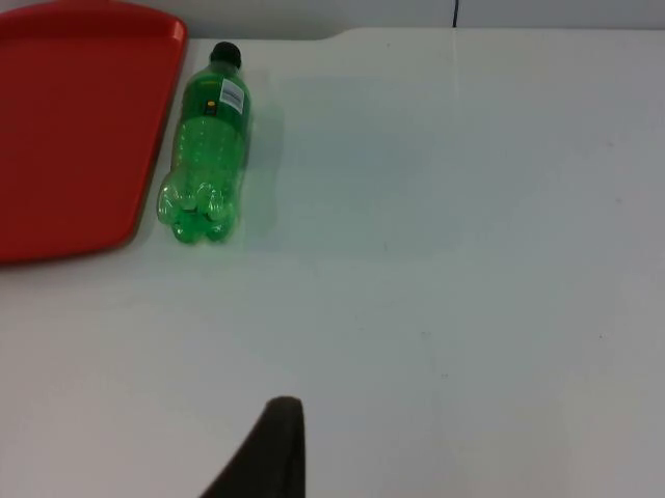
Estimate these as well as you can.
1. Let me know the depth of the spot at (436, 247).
about 50.3cm
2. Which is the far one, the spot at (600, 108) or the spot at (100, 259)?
the spot at (600, 108)
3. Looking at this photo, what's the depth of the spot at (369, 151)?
about 58.2cm
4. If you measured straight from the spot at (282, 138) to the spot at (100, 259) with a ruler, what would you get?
about 20.1cm
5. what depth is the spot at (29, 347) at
about 45.6cm
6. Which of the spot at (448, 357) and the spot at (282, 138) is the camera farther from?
the spot at (282, 138)
